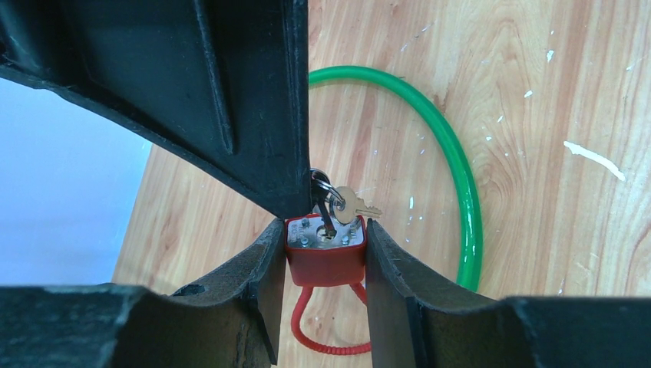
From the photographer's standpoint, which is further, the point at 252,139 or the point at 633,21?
the point at 633,21

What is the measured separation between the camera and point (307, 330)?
0.266 meters

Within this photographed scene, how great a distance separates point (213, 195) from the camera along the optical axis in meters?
0.403

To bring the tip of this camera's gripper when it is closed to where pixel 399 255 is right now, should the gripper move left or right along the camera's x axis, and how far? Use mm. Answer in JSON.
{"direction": "right", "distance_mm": 22}

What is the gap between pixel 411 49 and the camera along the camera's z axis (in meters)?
0.270

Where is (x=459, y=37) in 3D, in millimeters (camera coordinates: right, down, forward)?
(95, -111, 245)

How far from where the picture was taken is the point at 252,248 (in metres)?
0.105

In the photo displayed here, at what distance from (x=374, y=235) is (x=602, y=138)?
0.148 meters

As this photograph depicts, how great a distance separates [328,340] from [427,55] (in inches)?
9.18

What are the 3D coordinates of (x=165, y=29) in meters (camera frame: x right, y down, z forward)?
(-0.040, -0.038, 0.079)

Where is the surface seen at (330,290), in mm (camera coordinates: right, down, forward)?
(-1, 82, 261)

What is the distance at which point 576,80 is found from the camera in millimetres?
190

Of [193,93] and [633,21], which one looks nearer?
[193,93]

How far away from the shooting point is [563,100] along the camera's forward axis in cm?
19.2

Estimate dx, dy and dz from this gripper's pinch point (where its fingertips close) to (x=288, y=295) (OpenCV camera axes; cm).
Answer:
(-3.6, 7.7, 13.8)

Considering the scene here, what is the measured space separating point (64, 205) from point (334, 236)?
1.801ft

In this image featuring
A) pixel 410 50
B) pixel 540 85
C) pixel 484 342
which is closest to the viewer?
pixel 484 342

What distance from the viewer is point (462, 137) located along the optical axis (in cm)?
22.5

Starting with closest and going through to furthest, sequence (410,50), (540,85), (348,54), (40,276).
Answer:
(540,85)
(410,50)
(348,54)
(40,276)

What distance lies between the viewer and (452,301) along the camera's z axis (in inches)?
2.58

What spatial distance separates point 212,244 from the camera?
1.238ft

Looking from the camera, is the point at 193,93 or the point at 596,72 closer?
the point at 193,93

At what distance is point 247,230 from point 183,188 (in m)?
0.164

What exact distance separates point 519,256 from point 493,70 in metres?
0.124

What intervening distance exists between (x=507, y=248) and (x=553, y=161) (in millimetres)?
56

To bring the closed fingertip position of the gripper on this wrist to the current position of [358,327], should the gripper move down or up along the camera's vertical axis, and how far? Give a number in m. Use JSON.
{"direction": "down", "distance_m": 0.084}

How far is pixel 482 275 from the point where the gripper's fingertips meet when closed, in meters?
0.108
